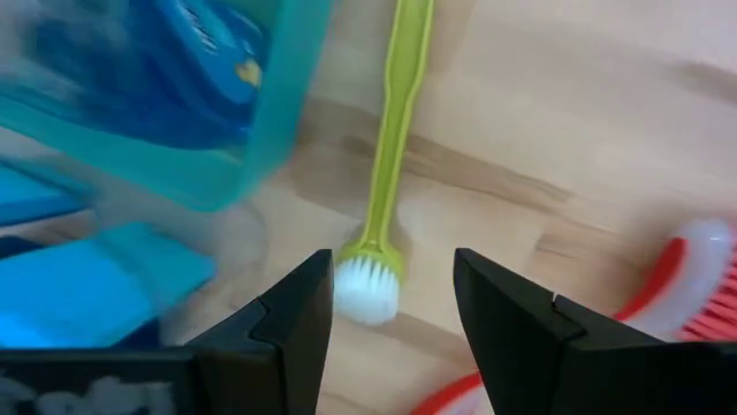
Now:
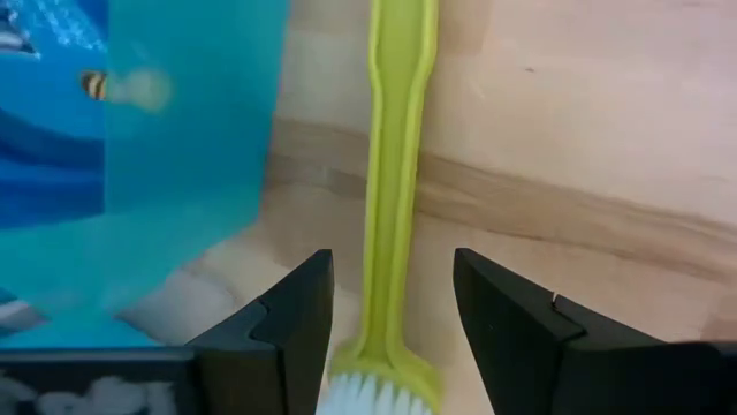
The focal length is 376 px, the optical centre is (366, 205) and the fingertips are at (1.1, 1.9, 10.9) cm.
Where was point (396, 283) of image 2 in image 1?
[391, 205]
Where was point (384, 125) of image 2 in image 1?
[391, 112]
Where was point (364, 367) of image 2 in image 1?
[364, 252]
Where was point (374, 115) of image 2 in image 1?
[384, 109]
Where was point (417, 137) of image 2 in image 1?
[408, 125]
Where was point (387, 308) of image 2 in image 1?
[381, 221]
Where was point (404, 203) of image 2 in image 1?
[397, 165]
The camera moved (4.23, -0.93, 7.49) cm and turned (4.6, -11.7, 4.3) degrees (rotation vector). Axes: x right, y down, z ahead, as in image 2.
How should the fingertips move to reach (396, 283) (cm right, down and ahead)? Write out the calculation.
Same point in image 1: (391, 205)
Lens distortion: small
Corrected for the turn = (391, 205) rotated by (-4.6, 11.7, -4.3) degrees = (472, 231)
Parallax in x = 472 - 396 = 76 px
Pixels from centre = 472 - 366 = 106 px
Depth = (focal length * move right - pixels from centre * move ahead) / parallax = (376 * 4.23 - 106 * 7.49) / 76 = (1590.48 - 793.94) / 76 = 796.54 / 76 = 10.5 cm
Right of the camera = (x - centre x) * depth / focal length = (396 - 366) * 10.5 / 376 = 0.8 cm
Down from the camera = (y - centre y) * depth / focal length = (283 - 205) * 10.5 / 376 = 2.2 cm
From the fingertips = (right, down, depth) - fingertips = (0.8, 2.2, 10.5) - (1.1, 1.9, 10.9) = (-0.3, 0.3, -0.4) cm
Between the fingers? yes
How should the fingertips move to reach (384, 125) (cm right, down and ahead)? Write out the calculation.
Same point in image 1: (391, 112)
Lens distortion: small
Corrected for the turn = (391, 112) rotated by (-4.6, 11.7, -4.3) degrees = (463, 136)
Parallax in x = 463 - 384 = 79 px
Pixels from centre = 463 - 366 = 97 px
Depth = (focal length * move right - pixels from centre * move ahead) / parallax = (376 * 4.23 - 97 * 7.49) / 79 = (1590.48 - 726.53) / 79 = 863.95 / 79 = 10.9 cm
Right of the camera = (x - centre x) * depth / focal length = (384 - 366) * 10.9 / 376 = 0.5 cm
Down from the camera = (y - centre y) * depth / focal length = (125 - 205) * 10.9 / 376 = -2.3 cm
From the fingertips = (right, down, depth) - fingertips = (0.5, -2.3, 10.9) - (1.1, 1.9, 10.9) = (-0.6, -4.2, 0.0) cm
Between the fingers? no
